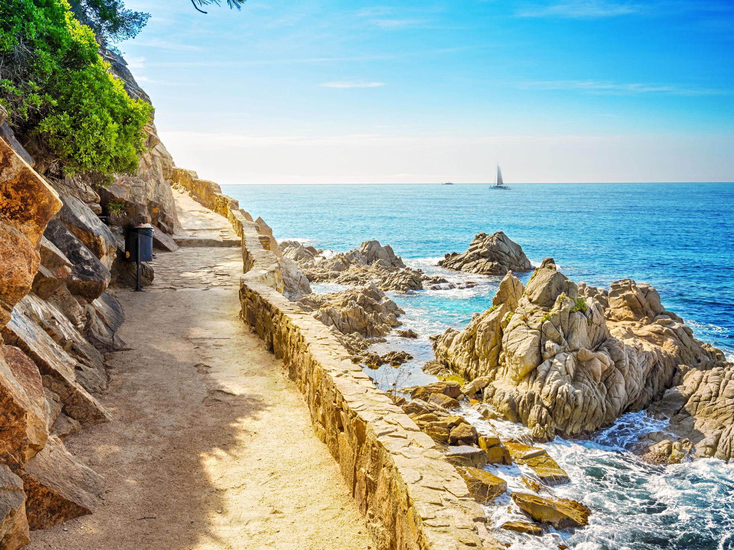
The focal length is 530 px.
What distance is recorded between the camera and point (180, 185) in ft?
101

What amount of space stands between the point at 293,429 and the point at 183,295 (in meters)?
6.59

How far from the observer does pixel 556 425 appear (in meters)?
13.4

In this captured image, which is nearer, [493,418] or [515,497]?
[515,497]

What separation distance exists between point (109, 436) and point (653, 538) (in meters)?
9.84

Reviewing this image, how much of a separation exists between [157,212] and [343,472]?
14.9 meters

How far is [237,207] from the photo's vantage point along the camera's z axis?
77.5 feet

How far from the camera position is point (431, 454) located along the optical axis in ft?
14.1

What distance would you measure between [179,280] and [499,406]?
9.00 meters

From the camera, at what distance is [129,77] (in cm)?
2086

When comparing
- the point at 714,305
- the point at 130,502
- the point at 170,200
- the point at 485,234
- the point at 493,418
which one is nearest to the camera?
the point at 130,502

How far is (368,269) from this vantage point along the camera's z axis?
35344mm

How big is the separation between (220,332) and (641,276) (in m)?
36.4

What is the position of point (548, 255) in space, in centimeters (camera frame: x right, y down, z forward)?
(1653, -178, 4806)

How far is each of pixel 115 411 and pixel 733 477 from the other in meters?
12.9

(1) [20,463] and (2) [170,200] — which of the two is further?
(2) [170,200]

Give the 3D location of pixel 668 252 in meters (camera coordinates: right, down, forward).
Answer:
(29.07, -2.16, 50.88)

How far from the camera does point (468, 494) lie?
3.82 m

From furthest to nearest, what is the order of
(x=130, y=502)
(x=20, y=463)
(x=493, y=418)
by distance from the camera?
(x=493, y=418) → (x=130, y=502) → (x=20, y=463)

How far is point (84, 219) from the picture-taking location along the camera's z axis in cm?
930

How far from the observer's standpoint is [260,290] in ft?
32.8

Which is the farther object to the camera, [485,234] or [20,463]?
[485,234]

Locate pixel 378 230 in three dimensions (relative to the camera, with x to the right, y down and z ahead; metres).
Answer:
(1.61, -6.18, 73.06)
